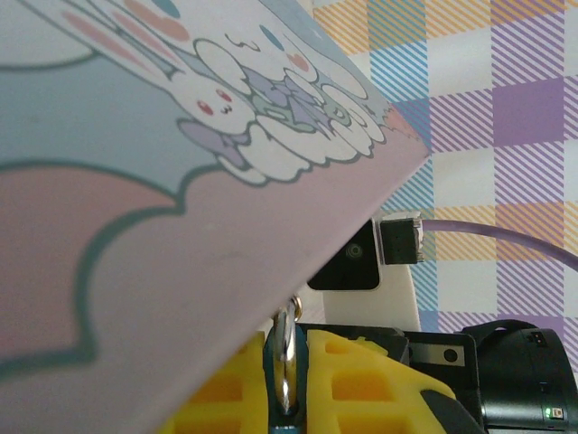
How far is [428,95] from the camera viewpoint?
557 millimetres

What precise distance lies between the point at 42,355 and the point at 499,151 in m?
0.621

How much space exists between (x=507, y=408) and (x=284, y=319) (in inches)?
7.68

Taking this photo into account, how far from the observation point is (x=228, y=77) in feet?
0.237

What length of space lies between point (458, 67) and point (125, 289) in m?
0.620

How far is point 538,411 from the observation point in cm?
19.5

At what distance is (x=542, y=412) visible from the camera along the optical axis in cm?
19.4

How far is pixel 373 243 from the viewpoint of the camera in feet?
0.576

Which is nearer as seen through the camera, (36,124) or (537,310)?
(36,124)

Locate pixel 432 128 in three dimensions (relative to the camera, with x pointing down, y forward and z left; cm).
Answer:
(-14.2, 56.2, -23.6)

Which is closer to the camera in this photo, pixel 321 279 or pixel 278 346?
pixel 278 346

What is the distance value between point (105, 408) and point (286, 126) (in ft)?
0.196

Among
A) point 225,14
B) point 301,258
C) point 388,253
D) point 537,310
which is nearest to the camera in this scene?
point 301,258

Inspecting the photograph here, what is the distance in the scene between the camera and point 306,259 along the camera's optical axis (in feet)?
0.200

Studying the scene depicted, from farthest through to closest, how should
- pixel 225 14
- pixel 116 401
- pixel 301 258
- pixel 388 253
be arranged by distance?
pixel 388 253
pixel 225 14
pixel 301 258
pixel 116 401

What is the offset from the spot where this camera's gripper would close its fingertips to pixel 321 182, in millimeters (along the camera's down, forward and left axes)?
(-43, -19, -7)

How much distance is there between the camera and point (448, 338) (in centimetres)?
17.1

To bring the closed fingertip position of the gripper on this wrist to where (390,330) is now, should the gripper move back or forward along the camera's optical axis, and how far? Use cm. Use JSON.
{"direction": "forward", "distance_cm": 7.7}

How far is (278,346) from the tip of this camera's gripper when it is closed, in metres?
0.016

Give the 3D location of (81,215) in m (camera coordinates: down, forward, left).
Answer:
(0.000, 0.042, 0.024)

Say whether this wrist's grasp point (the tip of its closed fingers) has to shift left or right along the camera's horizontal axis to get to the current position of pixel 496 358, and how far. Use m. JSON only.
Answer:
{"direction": "right", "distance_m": 0.129}

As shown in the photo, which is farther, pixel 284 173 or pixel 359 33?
pixel 359 33

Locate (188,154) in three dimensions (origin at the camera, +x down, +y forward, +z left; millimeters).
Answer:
(-10, 56, 15)

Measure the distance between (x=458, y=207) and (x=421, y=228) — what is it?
436 millimetres

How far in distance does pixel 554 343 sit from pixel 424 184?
1.284 ft

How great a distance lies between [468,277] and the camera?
0.572m

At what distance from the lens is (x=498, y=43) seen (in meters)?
0.515
